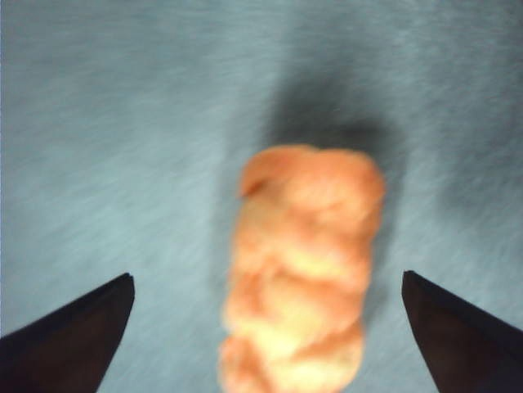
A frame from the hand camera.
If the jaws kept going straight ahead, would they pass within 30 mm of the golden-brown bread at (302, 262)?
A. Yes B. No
A.
